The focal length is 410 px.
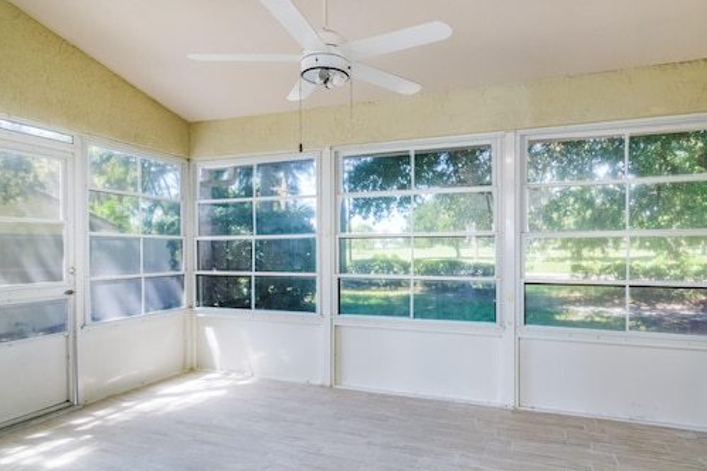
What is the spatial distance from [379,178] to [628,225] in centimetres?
219

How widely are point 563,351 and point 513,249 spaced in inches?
37.1

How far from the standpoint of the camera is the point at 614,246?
3.17 m

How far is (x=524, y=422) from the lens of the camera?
311 centimetres

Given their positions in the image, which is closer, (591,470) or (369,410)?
(591,470)

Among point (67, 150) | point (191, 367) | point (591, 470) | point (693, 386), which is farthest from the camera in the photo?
point (191, 367)

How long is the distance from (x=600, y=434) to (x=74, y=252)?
448 cm

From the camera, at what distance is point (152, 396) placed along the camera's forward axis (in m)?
3.94

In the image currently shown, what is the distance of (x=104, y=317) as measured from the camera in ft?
13.2

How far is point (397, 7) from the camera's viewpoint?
2800mm

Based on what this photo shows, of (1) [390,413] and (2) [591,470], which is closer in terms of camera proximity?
(2) [591,470]

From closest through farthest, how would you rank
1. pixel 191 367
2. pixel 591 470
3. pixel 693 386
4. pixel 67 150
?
pixel 591 470
pixel 693 386
pixel 67 150
pixel 191 367

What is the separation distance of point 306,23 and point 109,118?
10.1ft

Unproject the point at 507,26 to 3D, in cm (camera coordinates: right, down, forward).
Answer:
(109, -146, 286)

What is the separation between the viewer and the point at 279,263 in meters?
4.45

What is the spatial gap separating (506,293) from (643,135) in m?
1.67

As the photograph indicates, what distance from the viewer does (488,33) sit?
9.65 ft

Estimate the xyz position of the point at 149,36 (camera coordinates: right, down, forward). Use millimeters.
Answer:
(-1588, -1569, 3483)

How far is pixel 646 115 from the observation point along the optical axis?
303 centimetres

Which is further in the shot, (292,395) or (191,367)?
(191,367)

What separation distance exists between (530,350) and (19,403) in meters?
4.09

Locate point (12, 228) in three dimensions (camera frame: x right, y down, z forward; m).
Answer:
(-2.57, -0.05, 3.41)

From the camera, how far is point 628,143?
3.14 m
